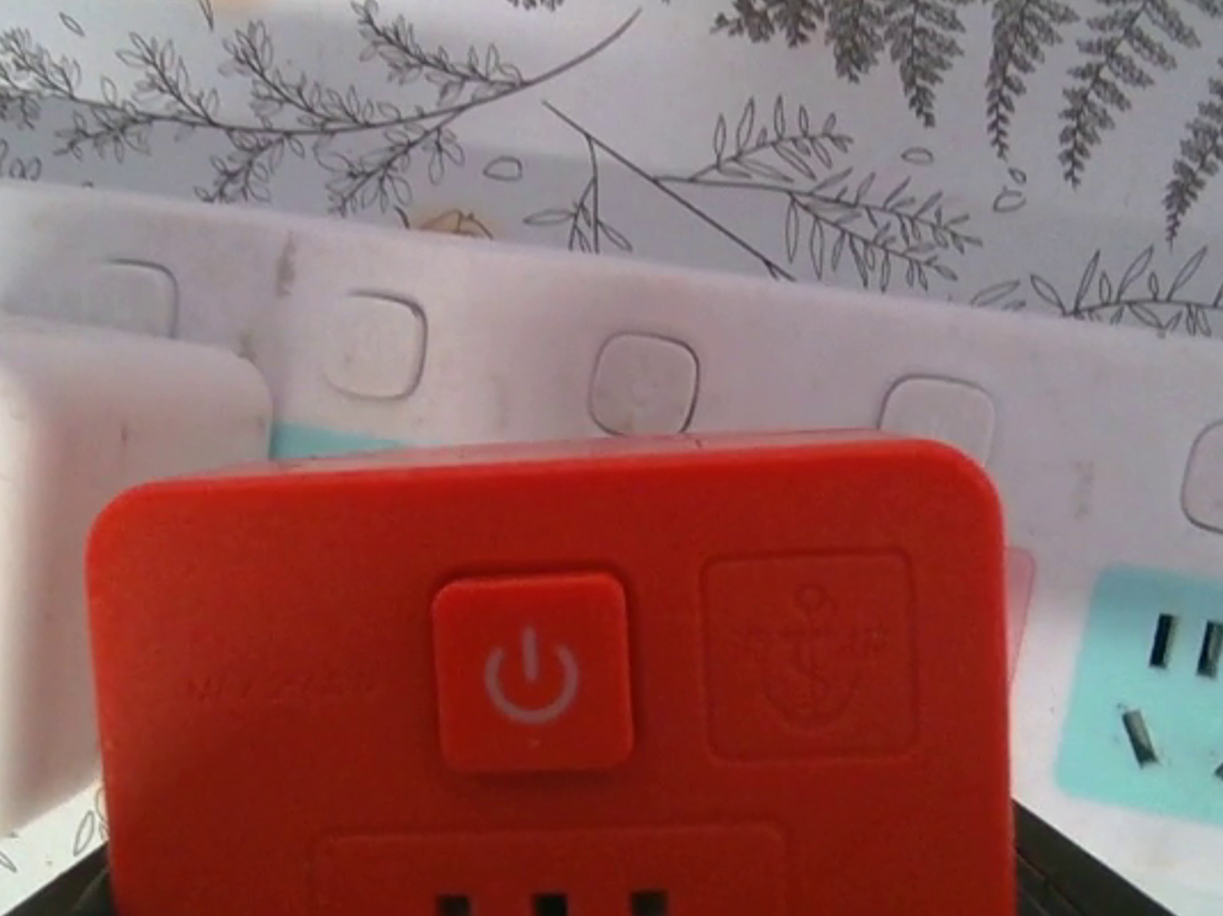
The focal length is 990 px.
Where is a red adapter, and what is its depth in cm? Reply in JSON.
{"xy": [555, 733], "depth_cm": 6.6}
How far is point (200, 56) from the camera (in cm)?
18.4
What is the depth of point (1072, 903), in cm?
6.7
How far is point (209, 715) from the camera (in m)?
0.07
